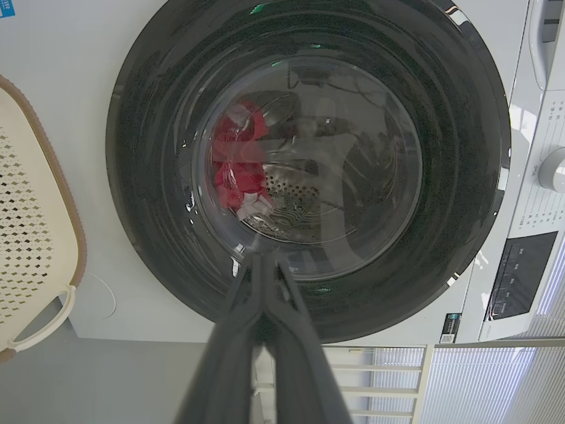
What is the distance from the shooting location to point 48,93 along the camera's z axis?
0.38 meters

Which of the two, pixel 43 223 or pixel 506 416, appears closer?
pixel 43 223

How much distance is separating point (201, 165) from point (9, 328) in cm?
28.6

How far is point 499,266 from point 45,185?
60.8 cm

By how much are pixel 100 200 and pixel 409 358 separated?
1469 millimetres

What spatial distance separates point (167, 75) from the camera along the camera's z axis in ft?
1.08

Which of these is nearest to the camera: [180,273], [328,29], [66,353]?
[328,29]

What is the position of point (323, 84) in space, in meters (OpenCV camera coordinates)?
(0.050, -0.154, 0.390)

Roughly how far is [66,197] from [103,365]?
448 millimetres

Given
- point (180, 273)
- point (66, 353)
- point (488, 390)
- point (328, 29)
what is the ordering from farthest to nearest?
point (488, 390) > point (66, 353) > point (180, 273) > point (328, 29)

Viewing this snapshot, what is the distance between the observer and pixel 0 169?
15.33 inches

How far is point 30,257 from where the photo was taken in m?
0.43

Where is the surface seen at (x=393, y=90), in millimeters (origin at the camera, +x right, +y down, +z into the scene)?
(121, -132, 353)

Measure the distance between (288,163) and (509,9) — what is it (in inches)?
11.68

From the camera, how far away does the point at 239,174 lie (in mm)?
486

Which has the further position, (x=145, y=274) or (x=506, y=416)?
(x=506, y=416)

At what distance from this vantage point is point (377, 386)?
4.981 ft

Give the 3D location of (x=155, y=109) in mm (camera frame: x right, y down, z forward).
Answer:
(-138, -111, 345)

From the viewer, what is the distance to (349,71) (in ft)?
1.17

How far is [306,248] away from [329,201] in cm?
7.9

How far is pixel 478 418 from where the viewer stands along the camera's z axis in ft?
5.10

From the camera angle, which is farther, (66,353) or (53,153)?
(66,353)

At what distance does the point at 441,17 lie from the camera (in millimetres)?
288
